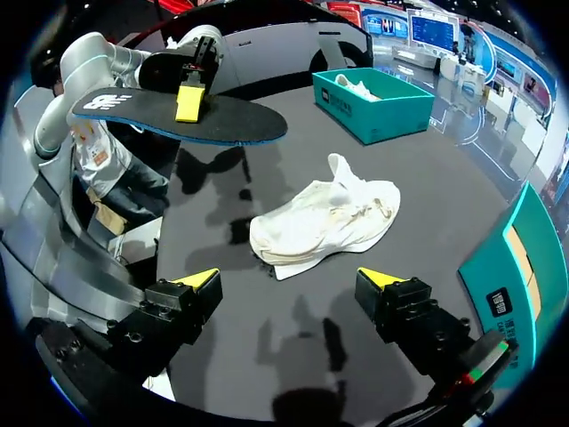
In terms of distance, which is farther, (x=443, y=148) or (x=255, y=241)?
(x=443, y=148)

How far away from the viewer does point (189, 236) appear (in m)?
0.399

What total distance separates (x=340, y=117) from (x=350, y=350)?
0.628 metres

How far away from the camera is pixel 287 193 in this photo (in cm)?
42.9

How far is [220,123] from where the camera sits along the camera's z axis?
163 millimetres

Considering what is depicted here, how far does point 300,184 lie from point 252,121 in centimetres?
26.4

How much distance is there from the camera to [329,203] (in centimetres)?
24.1

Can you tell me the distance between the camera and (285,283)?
1.002 ft

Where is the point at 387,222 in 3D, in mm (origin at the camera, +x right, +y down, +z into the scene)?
(174, 32, 299)

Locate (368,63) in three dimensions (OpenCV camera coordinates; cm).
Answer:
(132.1, -233.2, 225.9)

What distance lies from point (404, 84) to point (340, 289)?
0.715 meters

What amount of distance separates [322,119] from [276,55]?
2157mm

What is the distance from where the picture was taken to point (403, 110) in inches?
16.57

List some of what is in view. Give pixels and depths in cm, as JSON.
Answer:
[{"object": "insole", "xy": [236, 122], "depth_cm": 17.5}, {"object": "shoe", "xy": [329, 223], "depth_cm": 25.1}]

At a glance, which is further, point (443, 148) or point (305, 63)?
point (305, 63)

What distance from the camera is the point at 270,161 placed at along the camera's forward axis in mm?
512

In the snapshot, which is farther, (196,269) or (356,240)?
(196,269)

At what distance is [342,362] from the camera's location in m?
0.205
